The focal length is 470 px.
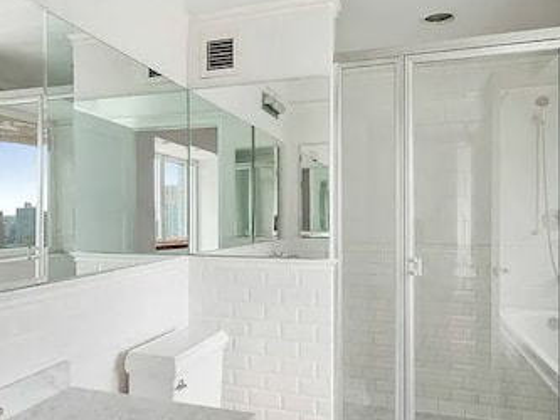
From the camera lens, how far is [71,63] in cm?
164

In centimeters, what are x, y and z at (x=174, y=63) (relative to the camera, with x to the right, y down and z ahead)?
(-52, -72, 232)

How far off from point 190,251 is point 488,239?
1475 millimetres

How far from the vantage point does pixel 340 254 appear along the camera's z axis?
93.0 inches

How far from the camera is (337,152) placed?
2.36 m

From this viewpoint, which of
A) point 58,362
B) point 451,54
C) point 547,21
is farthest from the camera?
point 547,21

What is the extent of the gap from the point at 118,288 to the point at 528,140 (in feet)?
6.33

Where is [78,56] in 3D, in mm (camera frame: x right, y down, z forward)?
(-722, -548, 1672)

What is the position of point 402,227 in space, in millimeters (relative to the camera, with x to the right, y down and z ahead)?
(596, 88, 2313)

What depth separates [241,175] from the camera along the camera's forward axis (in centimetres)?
251

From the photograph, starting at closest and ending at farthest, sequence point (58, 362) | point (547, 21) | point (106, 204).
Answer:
point (58, 362)
point (106, 204)
point (547, 21)

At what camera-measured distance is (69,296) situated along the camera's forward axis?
155cm

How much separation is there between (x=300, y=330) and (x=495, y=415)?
1045 millimetres

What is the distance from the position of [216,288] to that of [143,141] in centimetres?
80

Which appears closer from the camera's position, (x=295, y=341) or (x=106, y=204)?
(x=106, y=204)

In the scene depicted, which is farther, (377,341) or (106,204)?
(377,341)

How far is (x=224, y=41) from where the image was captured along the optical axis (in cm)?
238

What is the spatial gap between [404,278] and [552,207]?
2.38ft

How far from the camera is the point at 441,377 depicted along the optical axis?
7.70 feet

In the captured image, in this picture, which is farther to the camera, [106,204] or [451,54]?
[451,54]

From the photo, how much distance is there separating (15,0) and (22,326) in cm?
96

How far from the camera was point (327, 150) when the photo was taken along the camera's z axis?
2.32 metres

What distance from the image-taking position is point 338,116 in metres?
2.38
